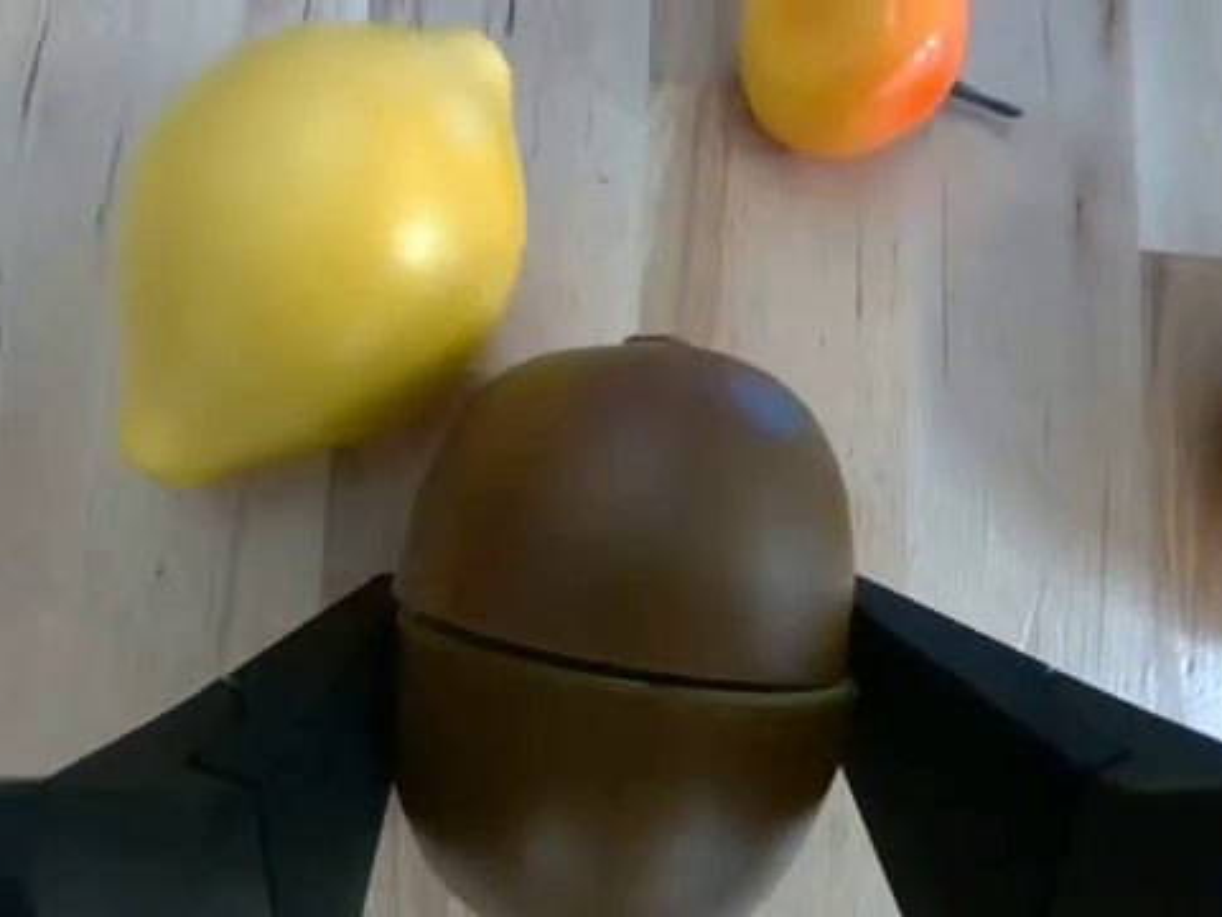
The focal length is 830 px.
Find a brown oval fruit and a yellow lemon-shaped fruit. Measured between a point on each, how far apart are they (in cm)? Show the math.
Brown oval fruit: at (622, 612), depth ≈ 7.5 cm
Yellow lemon-shaped fruit: at (319, 243), depth ≈ 8.2 cm
Offset across the image ≈ 4.6 cm
Depth offset = 8.2 - 7.5 = 0.7 cm
Distance = √(offset across the image² + depth offset²) = √(4.6² + 0.7²) = 4.7 cm
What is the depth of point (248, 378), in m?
0.087
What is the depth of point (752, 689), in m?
0.076
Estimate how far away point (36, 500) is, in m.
0.111
